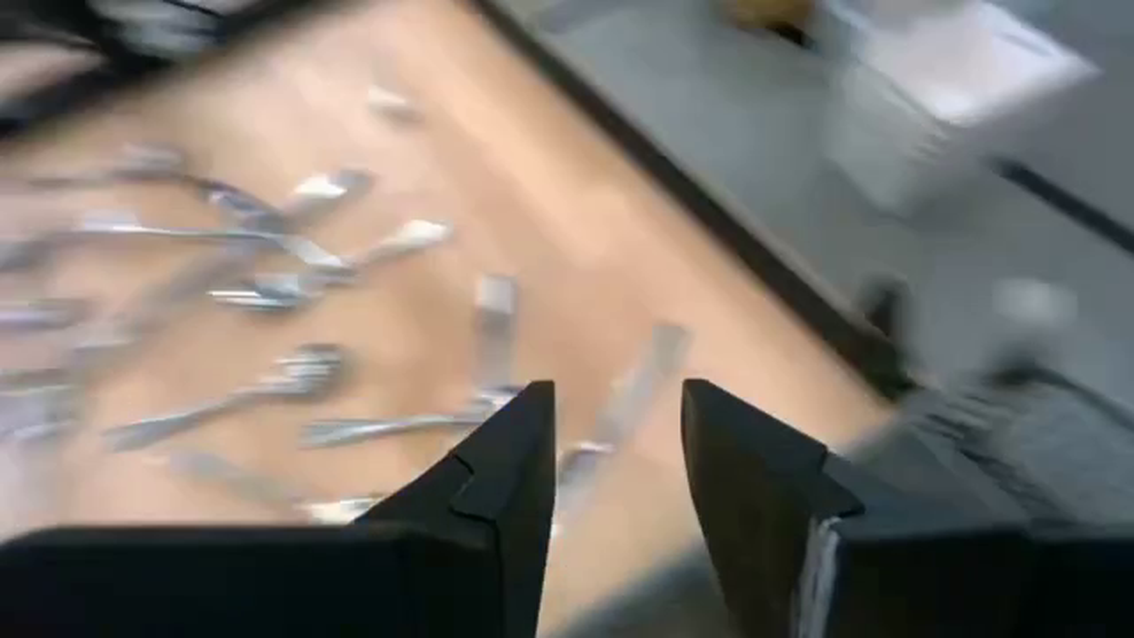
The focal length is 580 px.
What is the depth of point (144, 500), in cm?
40.5
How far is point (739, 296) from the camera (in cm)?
44.3
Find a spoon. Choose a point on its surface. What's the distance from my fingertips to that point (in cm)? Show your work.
Where the fingertips would meet: at (620, 413), depth: about 10.9 cm
Spoon: at (309, 374), depth: about 44.2 cm
Ahead = object depth - fingertip depth = 44.2 - 10.9 = 33.3 cm
Right of the fingertips: about -20.7 cm
Down from the fingertips: about 2.7 cm
Total distance = sqrt(ahead^2 + right^2 + down^2) = sqrt(33.3^2 + (-20.7)^2 + 2.7^2) = 39.3 cm
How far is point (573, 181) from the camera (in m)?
0.52
